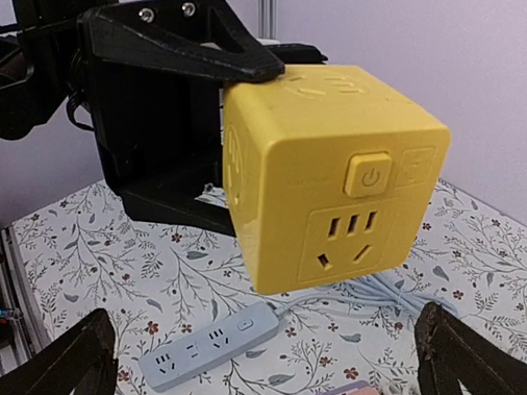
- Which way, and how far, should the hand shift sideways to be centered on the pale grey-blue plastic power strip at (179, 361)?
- left by 9.2 cm
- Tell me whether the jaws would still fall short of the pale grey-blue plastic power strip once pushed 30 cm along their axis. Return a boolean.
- false
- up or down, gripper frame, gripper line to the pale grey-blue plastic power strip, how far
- down by 27.5 cm
